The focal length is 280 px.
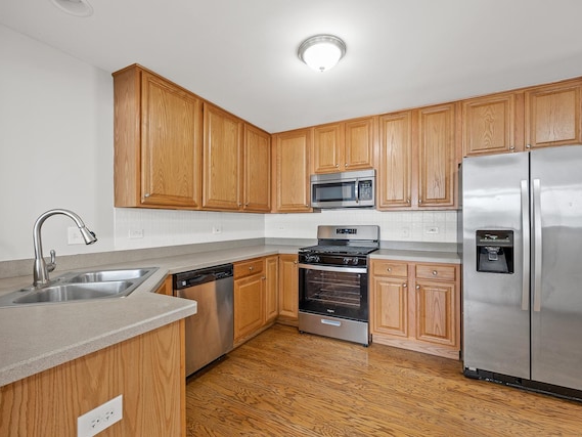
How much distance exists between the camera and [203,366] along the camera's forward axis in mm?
2209

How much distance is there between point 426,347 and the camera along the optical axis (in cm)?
255

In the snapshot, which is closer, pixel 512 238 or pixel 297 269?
pixel 512 238

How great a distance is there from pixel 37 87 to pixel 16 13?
395mm

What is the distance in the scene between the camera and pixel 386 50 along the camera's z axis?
189 cm

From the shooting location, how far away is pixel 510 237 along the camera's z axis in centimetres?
204

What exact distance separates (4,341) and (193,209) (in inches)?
72.1

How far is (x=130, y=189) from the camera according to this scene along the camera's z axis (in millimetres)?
2088

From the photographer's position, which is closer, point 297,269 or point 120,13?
point 120,13

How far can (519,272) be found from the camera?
2.02 m

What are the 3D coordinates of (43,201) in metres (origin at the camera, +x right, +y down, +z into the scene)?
(-1.61, -0.11, 1.81)

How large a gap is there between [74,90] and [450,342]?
3543 mm

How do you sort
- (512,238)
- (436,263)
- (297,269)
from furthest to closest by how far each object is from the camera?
(297,269) > (436,263) > (512,238)

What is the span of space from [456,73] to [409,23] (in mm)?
814

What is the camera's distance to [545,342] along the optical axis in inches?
76.9

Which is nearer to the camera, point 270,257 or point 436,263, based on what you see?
point 436,263

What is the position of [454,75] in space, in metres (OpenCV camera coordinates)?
(1.29, -1.13, 2.21)

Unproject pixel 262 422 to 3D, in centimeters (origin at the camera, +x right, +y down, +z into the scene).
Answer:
(-18, 124, 171)

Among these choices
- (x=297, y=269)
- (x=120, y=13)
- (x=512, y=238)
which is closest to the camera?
(x=120, y=13)

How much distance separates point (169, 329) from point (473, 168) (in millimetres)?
2312

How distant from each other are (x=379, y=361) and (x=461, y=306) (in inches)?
32.8

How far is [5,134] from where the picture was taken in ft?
5.45

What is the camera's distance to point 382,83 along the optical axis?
2.35 metres
